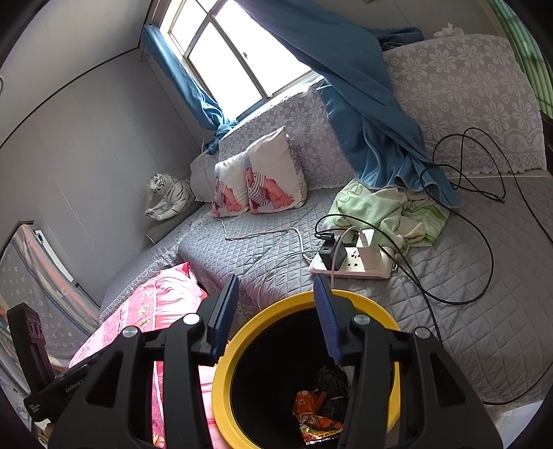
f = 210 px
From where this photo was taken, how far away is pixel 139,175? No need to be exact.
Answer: 2.09 metres
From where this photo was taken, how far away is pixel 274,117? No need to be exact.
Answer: 1.06 metres
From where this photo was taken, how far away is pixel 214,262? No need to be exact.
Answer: 0.85 metres
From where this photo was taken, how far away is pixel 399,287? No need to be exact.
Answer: 0.34 metres
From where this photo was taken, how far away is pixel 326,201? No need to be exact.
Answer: 0.86 metres
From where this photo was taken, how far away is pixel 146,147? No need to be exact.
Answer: 2.11 metres
